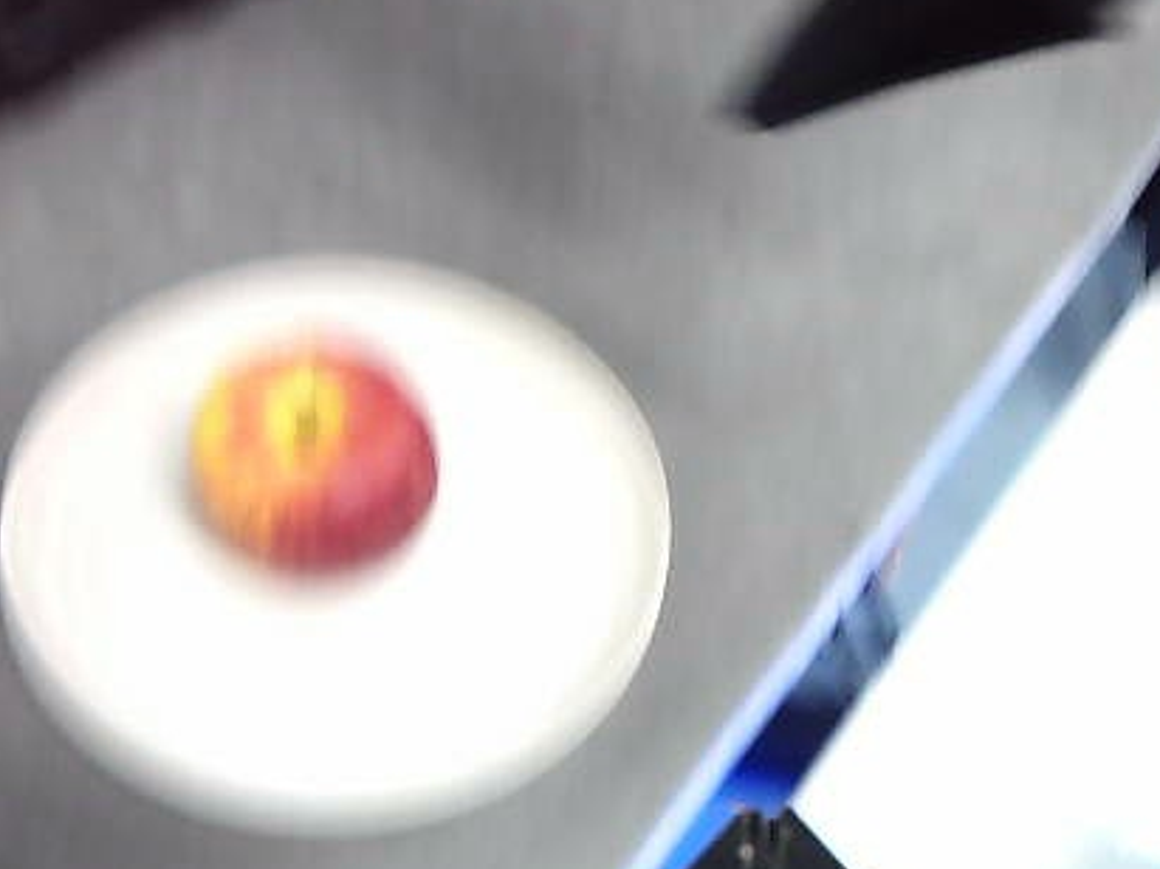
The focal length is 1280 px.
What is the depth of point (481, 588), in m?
0.425
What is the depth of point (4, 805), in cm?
36.1
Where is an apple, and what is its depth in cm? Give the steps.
Position in the image: (314, 458)
Edge pixels: (257, 351), (363, 563)
Apparent size = √((363 - 257)² + (563 - 351)²) = 237 px
Actual size ≈ 7.8 cm
Distance from the camera = focal length × actual size / apparent size = 1280 × 7.8 / 237 = 42.1 cm
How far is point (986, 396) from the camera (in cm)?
53.4
